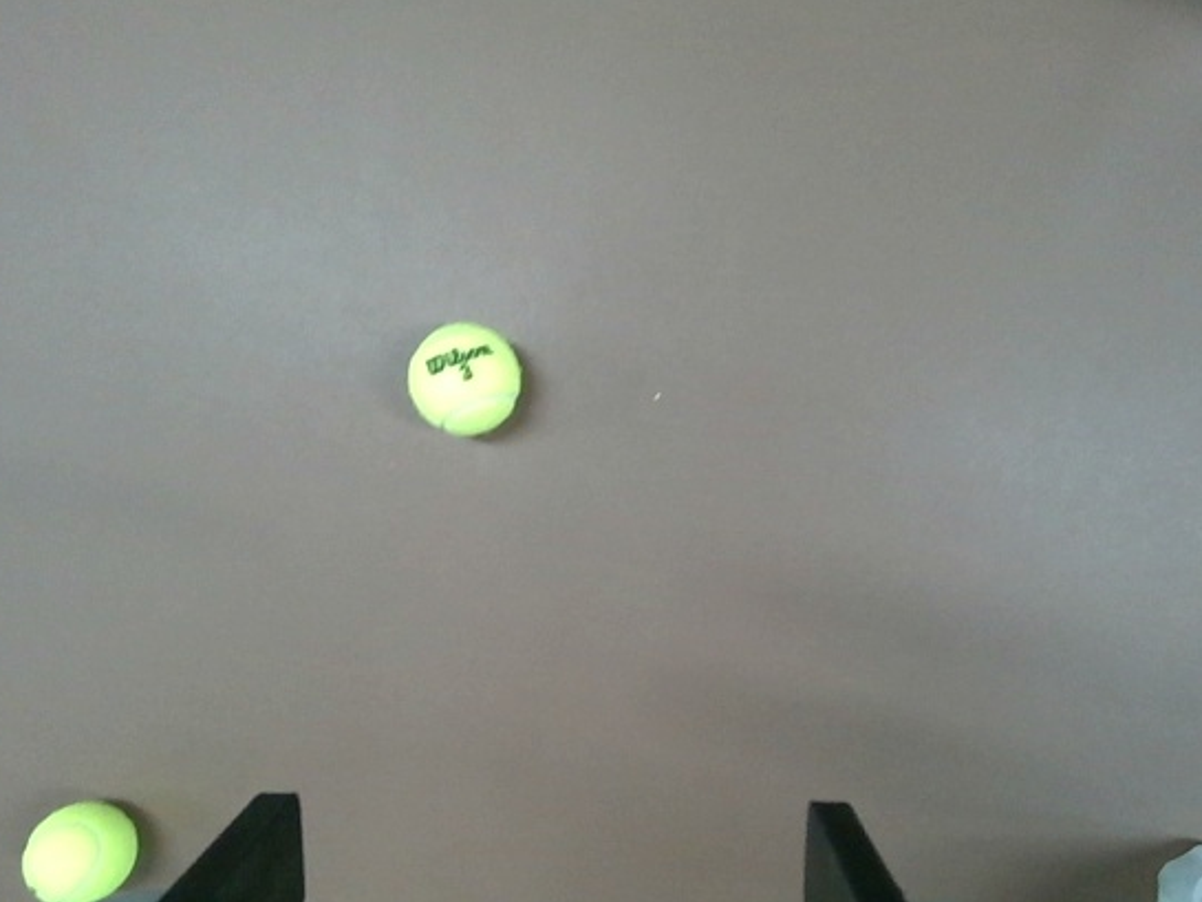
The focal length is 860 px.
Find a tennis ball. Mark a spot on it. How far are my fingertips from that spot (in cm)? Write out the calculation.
Where the fingertips would meet: at (555, 848), depth ≈ 16.4 cm
Tennis ball: at (466, 373), depth ≈ 50.6 cm
Ahead = object depth - fingertip depth = 50.6 - 16.4 = 34.2 cm
Right of the fingertips ≈ -7.4 cm
Down from the fingertips ≈ -15.2 cm
Total distance = √(ahead² + right² + down²) = √(34.2² + (-7.4)² + (-15.2)²) = 38.2 cm
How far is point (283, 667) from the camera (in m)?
0.593
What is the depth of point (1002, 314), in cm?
55.6
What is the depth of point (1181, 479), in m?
0.565
